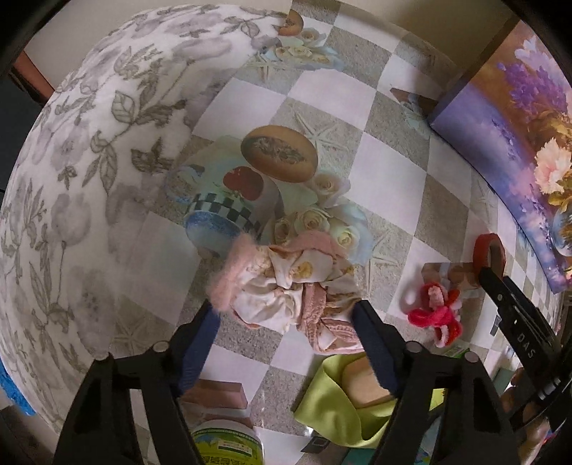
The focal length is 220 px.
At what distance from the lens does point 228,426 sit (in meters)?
0.114

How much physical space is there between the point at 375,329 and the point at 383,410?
93mm

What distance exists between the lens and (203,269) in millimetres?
129

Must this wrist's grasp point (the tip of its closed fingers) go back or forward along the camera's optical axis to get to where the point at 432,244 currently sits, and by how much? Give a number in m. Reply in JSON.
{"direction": "forward", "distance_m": 0.019}

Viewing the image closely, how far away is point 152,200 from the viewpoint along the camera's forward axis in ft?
0.418

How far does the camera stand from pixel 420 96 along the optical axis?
0.159m

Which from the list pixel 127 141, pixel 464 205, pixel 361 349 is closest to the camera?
pixel 361 349

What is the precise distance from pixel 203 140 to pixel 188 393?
0.597ft

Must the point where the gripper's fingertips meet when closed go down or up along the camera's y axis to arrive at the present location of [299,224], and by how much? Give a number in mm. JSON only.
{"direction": "up", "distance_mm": 48}

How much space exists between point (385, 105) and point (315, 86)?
6.7 centimetres

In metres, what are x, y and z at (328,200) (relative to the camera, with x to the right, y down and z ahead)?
(0.028, -0.030, 0.141)

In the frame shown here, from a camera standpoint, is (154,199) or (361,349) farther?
(154,199)

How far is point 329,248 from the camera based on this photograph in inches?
4.52

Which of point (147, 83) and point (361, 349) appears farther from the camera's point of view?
point (147, 83)

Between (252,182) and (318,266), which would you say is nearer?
(318,266)

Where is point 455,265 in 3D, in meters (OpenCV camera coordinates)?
(0.152, 0.017, 0.152)

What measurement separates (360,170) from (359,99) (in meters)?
0.072

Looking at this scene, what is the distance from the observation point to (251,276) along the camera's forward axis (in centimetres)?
10.8

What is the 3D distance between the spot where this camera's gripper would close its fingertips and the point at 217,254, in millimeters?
51

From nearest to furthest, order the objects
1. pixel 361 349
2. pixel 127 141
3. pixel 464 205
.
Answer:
pixel 361 349 → pixel 127 141 → pixel 464 205

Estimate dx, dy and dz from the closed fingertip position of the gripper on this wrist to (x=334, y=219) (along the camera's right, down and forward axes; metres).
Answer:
(0.032, -0.052, 0.010)

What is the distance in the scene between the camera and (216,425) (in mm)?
112

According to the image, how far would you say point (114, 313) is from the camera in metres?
0.119

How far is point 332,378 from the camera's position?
12.7 cm

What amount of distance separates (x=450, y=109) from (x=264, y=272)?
0.697 ft

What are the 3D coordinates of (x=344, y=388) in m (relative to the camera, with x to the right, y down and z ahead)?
(0.040, 0.096, 0.122)

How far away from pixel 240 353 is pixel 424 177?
197mm
